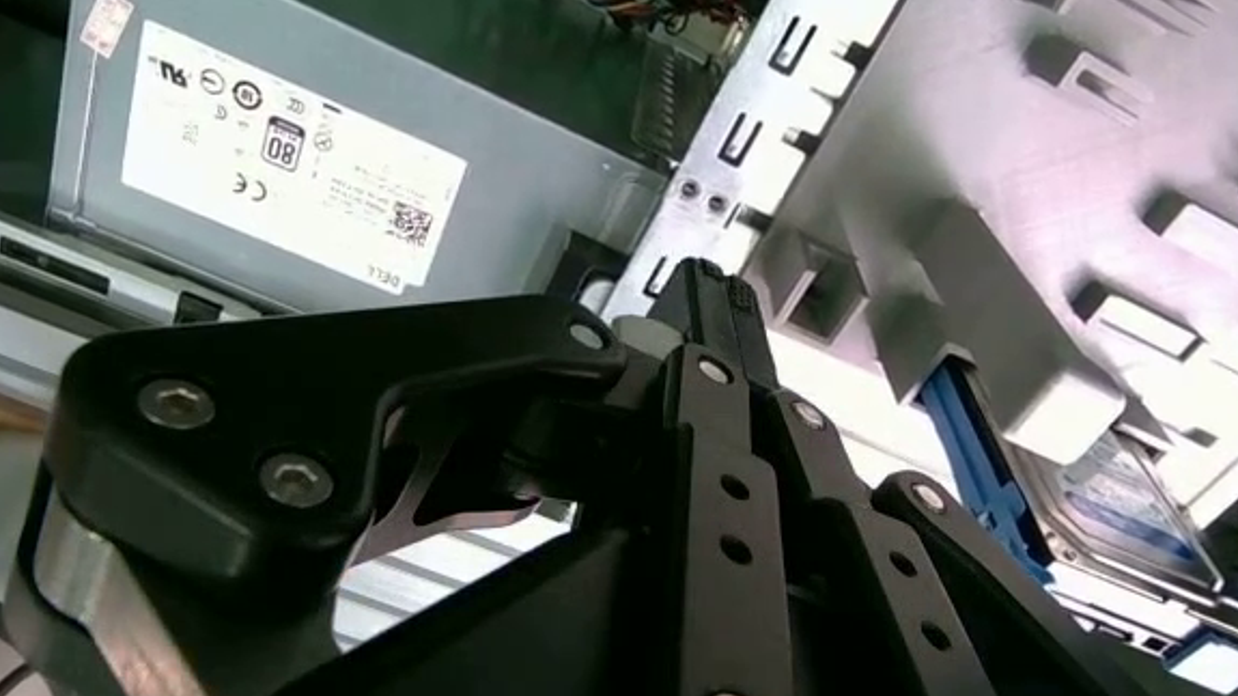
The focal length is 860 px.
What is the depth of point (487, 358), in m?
0.101
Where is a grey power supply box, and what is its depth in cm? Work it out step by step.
Position in the image: (328, 110)
Edge pixels: (66, 68), (631, 134)
Span in the image = sqrt((631 - 66)**2 + (134 - 68)**2) = 569 px
Actual span ~ 13.3 cm
Distance from the camera = focal length * actual span / span in the image = 860 * 13.3 / 569 = 20.1 cm
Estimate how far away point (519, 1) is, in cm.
28.4
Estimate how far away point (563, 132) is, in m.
0.200
